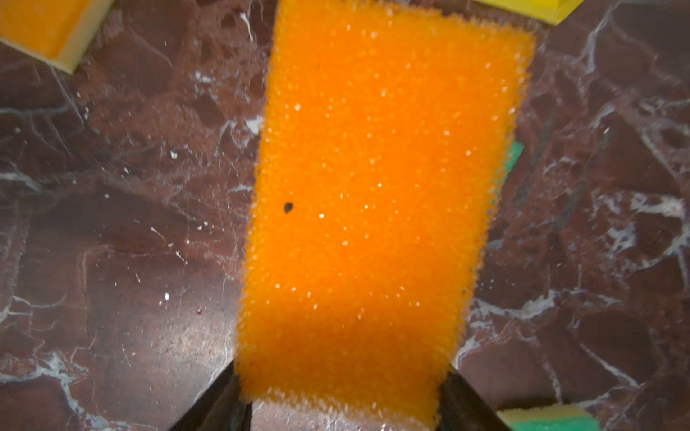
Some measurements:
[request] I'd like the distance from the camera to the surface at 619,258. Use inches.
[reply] Around 8.9 in
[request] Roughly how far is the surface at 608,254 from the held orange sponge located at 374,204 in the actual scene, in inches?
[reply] Around 10.9 in
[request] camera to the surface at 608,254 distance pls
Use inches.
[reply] Around 8.9 in
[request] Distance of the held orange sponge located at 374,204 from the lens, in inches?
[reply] Around 2.9 in
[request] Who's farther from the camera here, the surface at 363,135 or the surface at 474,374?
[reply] The surface at 474,374
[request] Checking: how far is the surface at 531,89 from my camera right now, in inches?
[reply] Around 9.4 in
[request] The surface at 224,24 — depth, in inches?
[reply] Around 8.9 in
